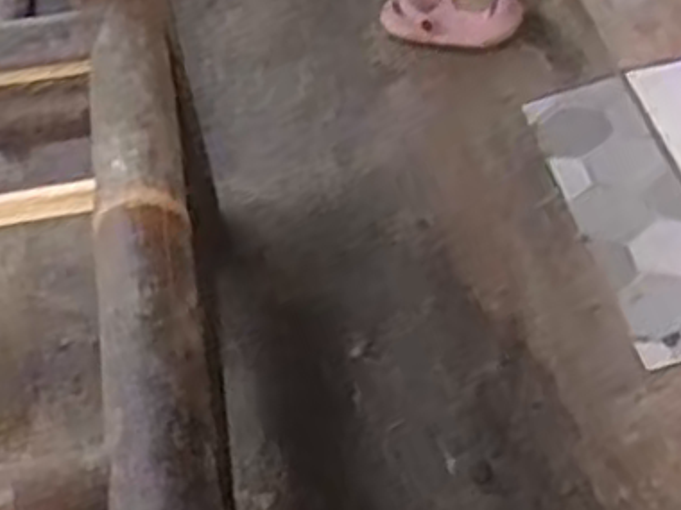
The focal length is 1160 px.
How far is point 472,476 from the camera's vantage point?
1.022 meters

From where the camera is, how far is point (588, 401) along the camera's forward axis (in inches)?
42.35

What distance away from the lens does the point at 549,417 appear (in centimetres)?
105.6

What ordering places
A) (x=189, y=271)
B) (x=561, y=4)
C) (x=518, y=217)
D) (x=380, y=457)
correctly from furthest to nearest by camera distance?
(x=561, y=4) > (x=518, y=217) > (x=380, y=457) > (x=189, y=271)

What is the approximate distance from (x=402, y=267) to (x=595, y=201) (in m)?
0.210

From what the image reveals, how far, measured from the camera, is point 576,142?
4.053 feet

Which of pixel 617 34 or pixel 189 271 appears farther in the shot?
pixel 617 34

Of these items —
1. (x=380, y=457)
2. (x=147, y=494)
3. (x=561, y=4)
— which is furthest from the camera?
(x=561, y=4)

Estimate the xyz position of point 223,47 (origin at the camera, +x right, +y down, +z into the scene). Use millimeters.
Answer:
(-156, -275, 1554)

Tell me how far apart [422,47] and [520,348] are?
0.415 meters

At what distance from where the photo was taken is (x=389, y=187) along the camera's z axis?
123.6 centimetres

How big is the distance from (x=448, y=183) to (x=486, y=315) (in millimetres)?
190

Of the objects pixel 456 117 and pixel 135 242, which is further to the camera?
pixel 456 117

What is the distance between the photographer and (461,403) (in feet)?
3.566

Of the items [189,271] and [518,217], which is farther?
[518,217]

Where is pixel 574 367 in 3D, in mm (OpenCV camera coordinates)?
(224, 108, 1102)

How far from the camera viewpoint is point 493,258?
1.208m

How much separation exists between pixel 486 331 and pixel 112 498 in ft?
1.670

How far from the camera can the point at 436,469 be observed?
1.049m

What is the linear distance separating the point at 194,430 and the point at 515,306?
524 millimetres

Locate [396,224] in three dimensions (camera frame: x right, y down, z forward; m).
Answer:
(0.059, -0.032, 1.220)

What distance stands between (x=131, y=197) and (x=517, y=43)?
0.630m

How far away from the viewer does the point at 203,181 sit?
1214 millimetres
